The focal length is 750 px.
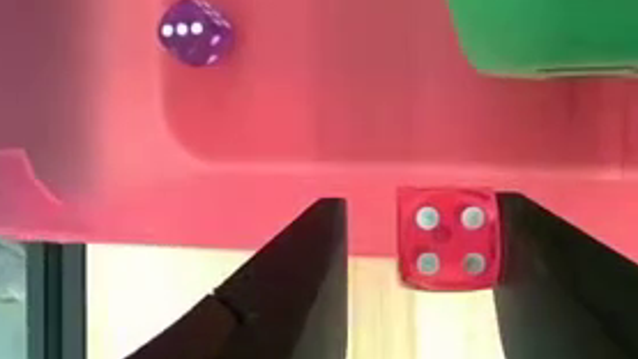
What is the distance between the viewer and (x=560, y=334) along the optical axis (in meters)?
0.079

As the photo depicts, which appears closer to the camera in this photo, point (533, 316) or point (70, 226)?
point (533, 316)

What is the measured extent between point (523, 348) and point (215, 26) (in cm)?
12.3

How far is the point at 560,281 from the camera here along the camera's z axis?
0.078 metres

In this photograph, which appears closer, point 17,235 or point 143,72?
point 17,235

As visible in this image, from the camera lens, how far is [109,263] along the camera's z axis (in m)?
0.217

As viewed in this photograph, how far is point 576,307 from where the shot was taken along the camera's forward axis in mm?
74

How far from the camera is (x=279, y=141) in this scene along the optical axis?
0.196 m

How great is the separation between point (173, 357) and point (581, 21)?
2.92 inches

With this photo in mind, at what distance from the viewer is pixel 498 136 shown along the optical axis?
0.176 meters

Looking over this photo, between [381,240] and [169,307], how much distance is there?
0.065 meters

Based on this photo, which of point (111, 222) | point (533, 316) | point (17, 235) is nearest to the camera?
point (533, 316)

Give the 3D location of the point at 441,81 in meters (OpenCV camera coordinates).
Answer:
(0.030, -0.024, 0.181)

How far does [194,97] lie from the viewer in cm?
20.1

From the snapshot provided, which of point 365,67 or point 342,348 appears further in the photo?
point 365,67

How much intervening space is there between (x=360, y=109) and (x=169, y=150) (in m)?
0.053

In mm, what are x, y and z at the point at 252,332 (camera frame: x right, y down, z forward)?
(-6, 13, 69)

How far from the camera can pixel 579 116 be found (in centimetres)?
16.9

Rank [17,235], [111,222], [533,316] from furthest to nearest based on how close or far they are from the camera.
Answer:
[111,222] > [17,235] > [533,316]

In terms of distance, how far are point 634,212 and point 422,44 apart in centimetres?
6.3

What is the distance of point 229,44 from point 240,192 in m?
0.039

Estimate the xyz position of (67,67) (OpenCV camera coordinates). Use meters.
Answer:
(-0.057, -0.026, 0.172)

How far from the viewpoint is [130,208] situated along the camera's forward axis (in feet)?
0.625
